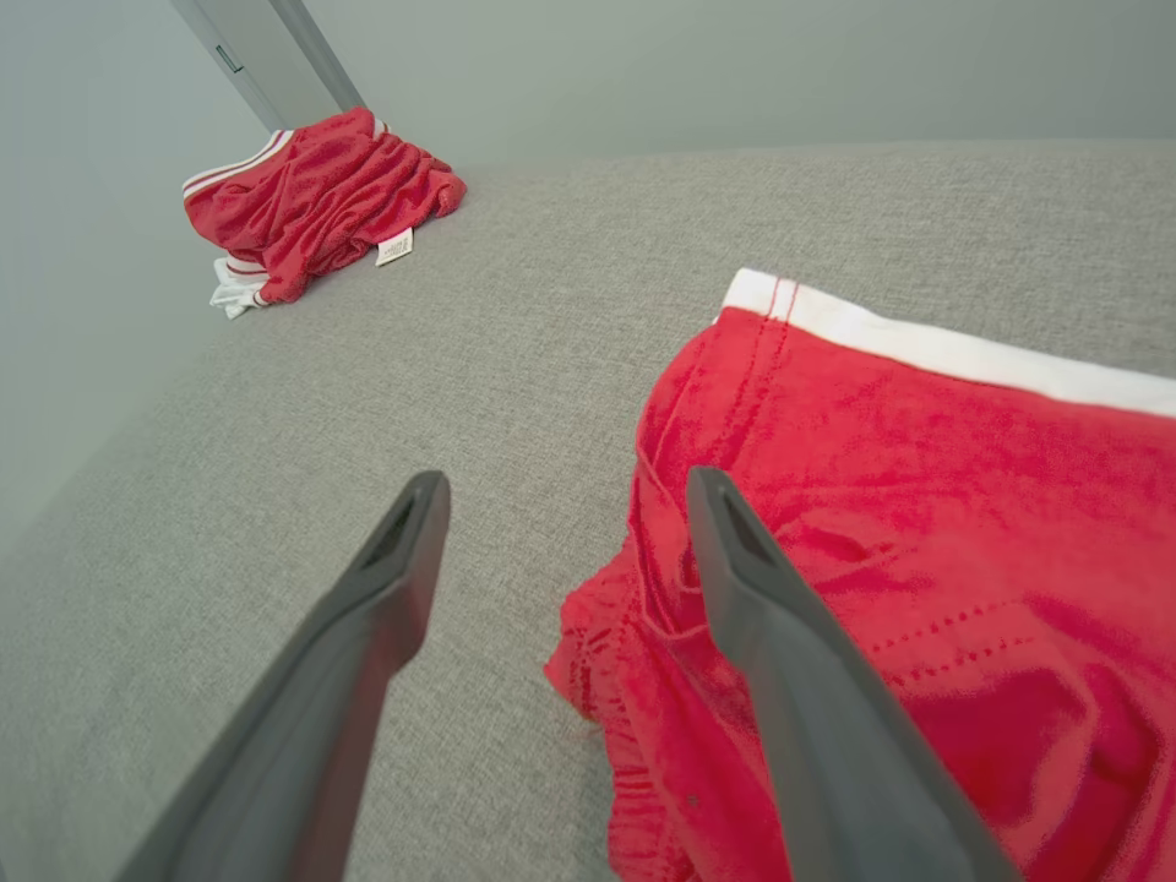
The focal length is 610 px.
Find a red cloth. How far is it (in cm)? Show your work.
Location: (336, 185)
Opposite edges: (226, 249), (410, 144)
Size in the image = √((410 - 226)² + (249 - 144)²) = 212 px
True size ≈ 15.2 cm
Depth = focal length · true size / size in the image = 610 · 15.2 / 212 = 43.7 cm
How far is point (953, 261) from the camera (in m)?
0.211
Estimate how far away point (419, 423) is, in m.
0.269
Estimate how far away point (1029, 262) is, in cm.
19.9
